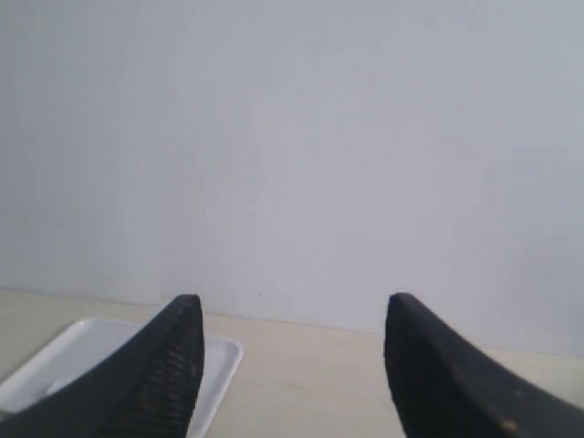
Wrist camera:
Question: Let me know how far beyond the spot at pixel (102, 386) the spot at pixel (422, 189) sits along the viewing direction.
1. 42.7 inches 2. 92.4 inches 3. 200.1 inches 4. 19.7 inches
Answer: 4

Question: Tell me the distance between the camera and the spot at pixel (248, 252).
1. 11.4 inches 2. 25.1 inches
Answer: 2

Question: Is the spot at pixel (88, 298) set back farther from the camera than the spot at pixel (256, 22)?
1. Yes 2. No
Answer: 1

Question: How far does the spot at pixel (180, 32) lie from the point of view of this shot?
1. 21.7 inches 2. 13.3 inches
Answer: 1

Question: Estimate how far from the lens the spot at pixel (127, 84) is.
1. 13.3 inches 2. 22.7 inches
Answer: 2

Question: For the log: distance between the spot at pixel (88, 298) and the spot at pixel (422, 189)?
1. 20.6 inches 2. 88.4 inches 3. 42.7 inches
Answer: 1

